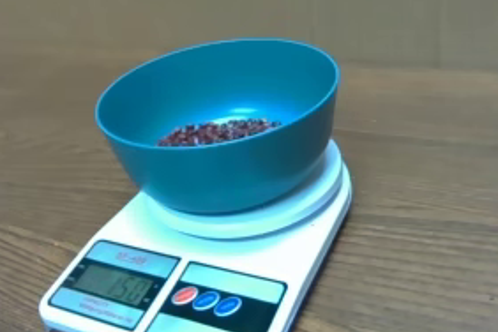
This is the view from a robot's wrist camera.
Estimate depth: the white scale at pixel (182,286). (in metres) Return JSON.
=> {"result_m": 0.34}
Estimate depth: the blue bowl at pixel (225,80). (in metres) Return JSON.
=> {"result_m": 0.47}
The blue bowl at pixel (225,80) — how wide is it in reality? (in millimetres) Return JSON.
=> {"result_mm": 137}
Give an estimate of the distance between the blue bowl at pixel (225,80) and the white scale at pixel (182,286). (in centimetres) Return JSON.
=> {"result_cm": 18}
